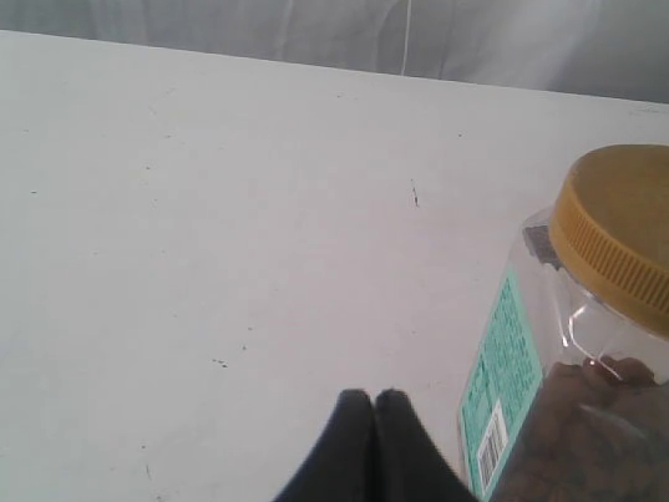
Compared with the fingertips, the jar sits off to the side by 2.9 inches right.
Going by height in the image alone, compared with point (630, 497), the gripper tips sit higher.
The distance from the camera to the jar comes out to 7.4 inches.
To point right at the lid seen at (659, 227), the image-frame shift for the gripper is up.
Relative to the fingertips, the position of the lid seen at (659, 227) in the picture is higher.
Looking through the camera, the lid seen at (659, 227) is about 7.2 inches away.
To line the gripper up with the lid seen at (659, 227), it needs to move 3.3 inches right.
